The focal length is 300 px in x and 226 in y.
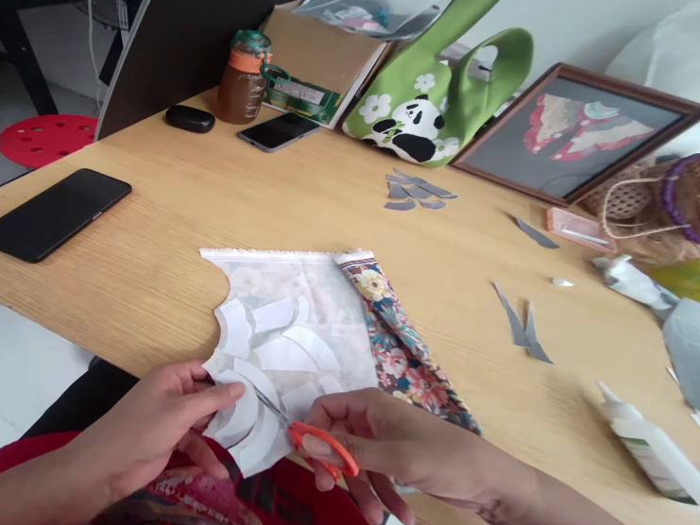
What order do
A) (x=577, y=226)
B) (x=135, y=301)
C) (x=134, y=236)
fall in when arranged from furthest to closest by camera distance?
(x=577, y=226), (x=134, y=236), (x=135, y=301)

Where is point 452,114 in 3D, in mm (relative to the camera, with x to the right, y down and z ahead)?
(167, -338, 577)

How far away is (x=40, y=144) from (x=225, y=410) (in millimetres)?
957

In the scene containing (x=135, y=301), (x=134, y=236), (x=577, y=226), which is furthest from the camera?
(x=577, y=226)

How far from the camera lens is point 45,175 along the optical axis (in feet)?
0.834

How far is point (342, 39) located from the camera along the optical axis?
41.9 cm

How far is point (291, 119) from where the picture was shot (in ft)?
1.910

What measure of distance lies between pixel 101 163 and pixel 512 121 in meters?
0.676

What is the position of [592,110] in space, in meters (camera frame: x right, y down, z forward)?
(0.359, -0.324, 0.611)

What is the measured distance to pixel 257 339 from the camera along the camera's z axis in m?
0.283

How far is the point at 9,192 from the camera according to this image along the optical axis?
226 mm

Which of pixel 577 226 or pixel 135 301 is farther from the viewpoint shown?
pixel 577 226

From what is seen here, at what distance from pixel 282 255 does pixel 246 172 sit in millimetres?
189

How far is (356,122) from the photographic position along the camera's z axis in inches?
21.19

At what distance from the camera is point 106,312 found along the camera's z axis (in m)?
0.231

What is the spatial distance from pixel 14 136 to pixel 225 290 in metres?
0.899

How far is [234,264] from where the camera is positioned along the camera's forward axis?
323 mm

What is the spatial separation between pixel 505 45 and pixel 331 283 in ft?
1.954

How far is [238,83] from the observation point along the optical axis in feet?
1.355

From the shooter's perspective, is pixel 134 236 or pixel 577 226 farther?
pixel 577 226

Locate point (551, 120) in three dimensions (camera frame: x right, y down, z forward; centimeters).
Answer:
(31.4, -31.7, 62.0)

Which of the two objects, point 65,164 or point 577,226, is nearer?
point 65,164

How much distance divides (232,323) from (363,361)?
0.140m
